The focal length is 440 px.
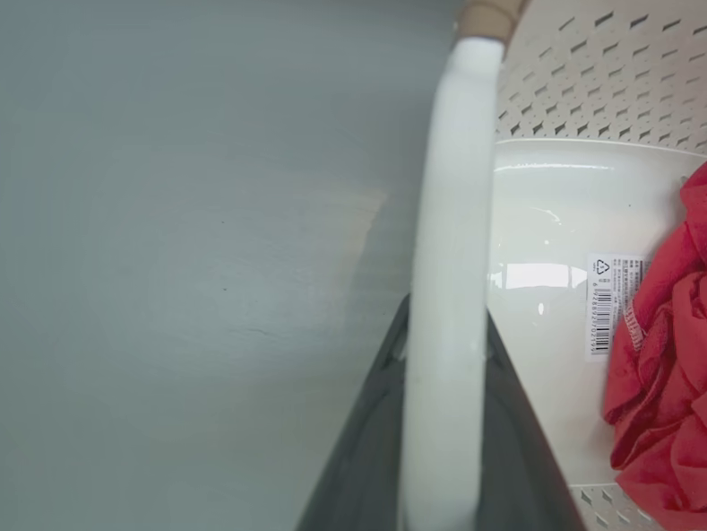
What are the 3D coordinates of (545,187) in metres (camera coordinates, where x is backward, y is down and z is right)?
(-0.218, -0.042, 0.100)

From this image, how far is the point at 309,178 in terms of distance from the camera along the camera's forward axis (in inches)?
8.85

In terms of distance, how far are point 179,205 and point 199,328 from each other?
0.058m

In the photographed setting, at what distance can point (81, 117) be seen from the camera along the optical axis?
22.1 cm

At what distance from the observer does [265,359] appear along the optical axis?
0.736ft

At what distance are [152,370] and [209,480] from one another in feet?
0.197

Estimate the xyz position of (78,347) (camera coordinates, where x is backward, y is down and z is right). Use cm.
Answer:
(-22.1, 3.8, -12.4)

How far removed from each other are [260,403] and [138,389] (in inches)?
2.18

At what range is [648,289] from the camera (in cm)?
19.7

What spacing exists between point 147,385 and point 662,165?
0.285 meters

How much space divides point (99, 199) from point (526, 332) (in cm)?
21.2

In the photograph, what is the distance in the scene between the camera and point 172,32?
223 mm

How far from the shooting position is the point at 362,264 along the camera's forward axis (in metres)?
0.226

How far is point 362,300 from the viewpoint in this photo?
226 mm

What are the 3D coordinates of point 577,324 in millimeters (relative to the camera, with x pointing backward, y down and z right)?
(-210, 30, 116)

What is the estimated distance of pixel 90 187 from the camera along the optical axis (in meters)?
0.221

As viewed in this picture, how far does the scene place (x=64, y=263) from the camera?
0.220 meters
